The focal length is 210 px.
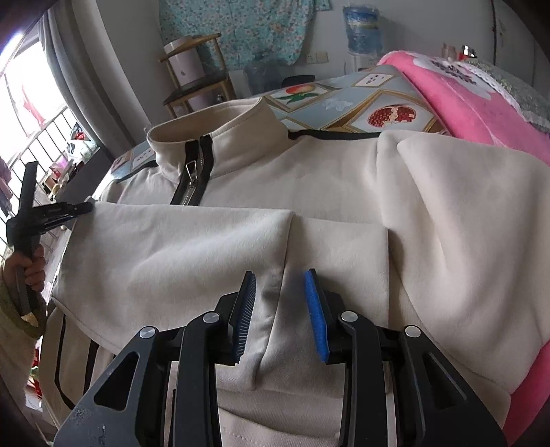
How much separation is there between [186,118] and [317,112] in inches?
6.97

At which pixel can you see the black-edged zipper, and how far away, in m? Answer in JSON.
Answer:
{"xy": [193, 172], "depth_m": 0.222}

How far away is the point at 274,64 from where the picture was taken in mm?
1223

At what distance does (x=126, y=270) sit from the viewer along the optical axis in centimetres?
15.6

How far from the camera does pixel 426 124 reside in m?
0.164

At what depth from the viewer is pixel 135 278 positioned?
0.477 feet

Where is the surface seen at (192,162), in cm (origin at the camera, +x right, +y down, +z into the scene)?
(-9.9, -7.4, 22.0)

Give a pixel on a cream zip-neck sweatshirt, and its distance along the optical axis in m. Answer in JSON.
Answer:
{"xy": [309, 179], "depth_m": 0.177}

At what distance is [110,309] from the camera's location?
0.136 m

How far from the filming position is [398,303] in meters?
0.096

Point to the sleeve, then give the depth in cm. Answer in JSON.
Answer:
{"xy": [179, 248], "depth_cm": 15.4}

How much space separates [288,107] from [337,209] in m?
0.228

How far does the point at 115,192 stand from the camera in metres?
0.263

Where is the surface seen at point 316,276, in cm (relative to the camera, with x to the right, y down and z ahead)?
(2.0, 2.6, 10.7)

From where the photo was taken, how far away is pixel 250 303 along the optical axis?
10.1cm

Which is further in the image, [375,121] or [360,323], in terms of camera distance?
[375,121]

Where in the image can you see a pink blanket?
[481, 110]

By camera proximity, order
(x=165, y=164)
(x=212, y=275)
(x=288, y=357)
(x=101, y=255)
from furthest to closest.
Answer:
(x=165, y=164) > (x=101, y=255) > (x=212, y=275) > (x=288, y=357)

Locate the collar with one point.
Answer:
[213, 127]

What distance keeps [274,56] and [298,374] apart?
5.725 ft

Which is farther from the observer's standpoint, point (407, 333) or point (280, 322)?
point (280, 322)

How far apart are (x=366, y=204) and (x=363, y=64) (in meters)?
1.465
